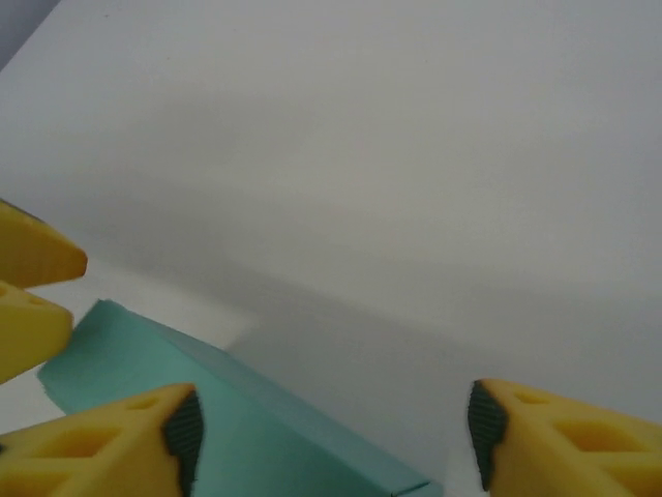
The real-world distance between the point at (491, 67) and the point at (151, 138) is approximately 318 millimeters.
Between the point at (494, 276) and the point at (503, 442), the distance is 168 millimeters.
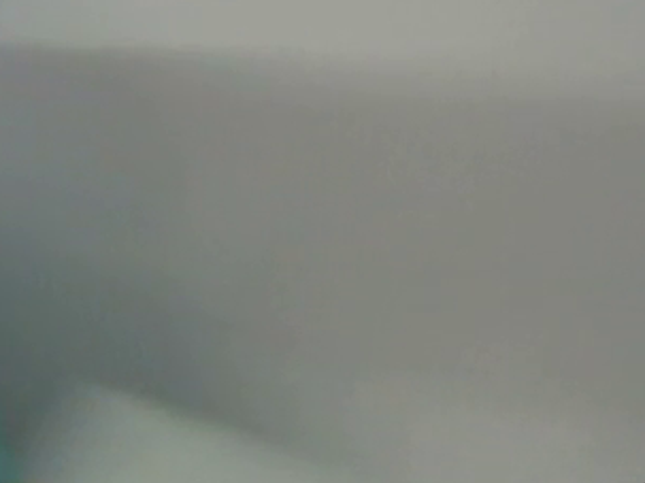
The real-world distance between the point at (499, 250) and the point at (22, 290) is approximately 169 millimeters.
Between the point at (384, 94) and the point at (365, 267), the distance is 57 millimeters.
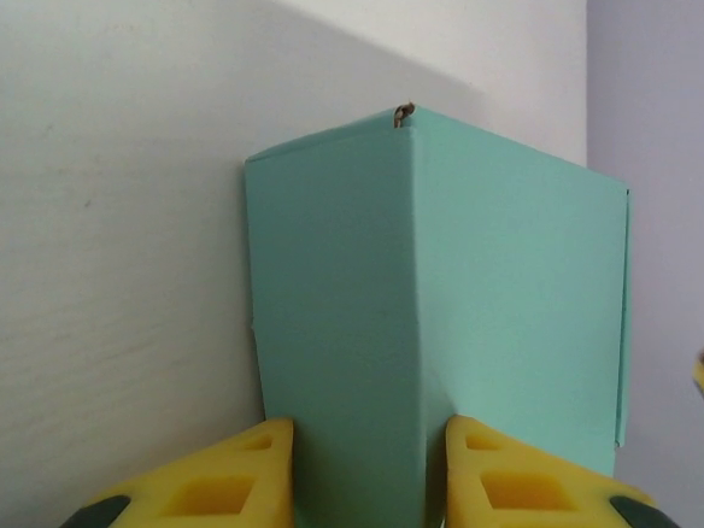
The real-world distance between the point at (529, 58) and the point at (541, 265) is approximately 266 millimeters.
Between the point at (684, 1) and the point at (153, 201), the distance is 713 millimeters.
